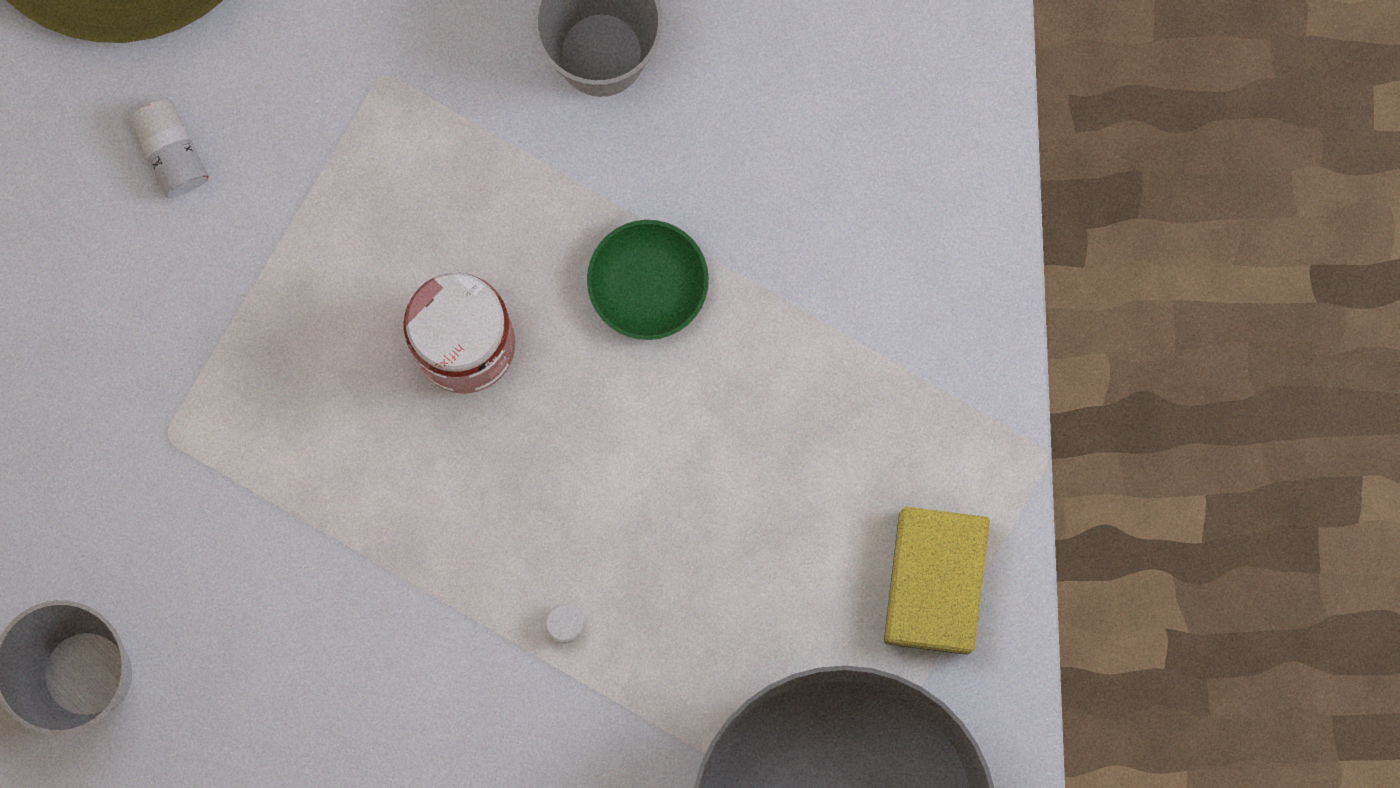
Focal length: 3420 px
Prompt: Depth reading at the cup at (x=62, y=667)? In metres, please. Number only.
Response: 2.34

Prompt: depth from camera for the surface at (x=158, y=504)
In metres, please. Number only.
Response: 2.36

Prompt: Report the depth value at the surface at (x=399, y=756). In metres, please. Number only.
Response: 2.34

